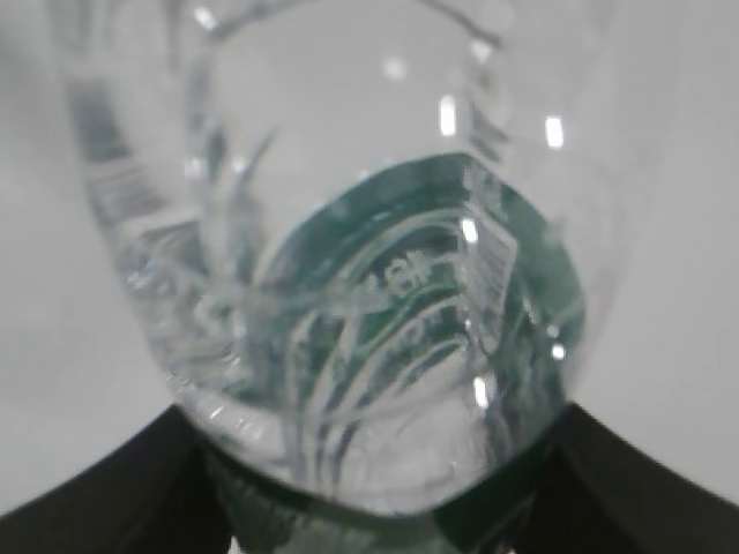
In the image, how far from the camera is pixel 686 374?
0.289 meters

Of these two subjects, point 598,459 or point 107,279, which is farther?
point 107,279

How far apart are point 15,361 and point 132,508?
188 millimetres

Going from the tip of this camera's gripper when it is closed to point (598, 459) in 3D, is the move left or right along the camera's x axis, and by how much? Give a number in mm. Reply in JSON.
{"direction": "right", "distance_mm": 33}

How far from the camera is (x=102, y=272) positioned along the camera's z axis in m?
0.246

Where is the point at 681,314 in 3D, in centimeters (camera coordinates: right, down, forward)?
(15.8, 3.0, 29.1)

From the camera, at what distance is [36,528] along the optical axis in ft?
0.202

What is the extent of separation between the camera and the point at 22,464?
0.752 feet

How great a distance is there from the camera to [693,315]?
11.45 inches

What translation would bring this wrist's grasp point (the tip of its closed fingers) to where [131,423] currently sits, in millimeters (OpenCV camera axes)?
(-116, 56, 156)

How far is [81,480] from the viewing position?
0.239 ft

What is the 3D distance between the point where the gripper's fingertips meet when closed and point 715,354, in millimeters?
243

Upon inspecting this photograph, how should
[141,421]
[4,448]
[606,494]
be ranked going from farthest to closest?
[141,421] → [4,448] → [606,494]

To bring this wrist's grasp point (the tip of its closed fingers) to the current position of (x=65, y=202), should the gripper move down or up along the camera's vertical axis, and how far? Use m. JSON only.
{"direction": "up", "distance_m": 0.046}

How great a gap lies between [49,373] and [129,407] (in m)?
0.051

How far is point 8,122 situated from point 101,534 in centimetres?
18.6

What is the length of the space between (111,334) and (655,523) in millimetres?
243

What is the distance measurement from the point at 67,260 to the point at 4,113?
0.061 meters

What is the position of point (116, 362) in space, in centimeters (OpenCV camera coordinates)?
(-11.7, 4.9, 26.1)

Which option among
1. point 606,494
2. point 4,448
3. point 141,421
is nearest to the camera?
point 606,494

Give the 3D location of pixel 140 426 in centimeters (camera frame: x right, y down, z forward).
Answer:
(-11.5, 8.4, 28.2)

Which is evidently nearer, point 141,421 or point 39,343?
point 39,343

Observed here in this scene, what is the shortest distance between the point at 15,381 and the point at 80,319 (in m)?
0.033

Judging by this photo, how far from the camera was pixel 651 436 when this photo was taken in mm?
286

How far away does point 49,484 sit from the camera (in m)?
0.243

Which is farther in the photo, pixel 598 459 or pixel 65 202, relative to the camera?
pixel 65 202

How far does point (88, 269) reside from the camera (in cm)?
23.9
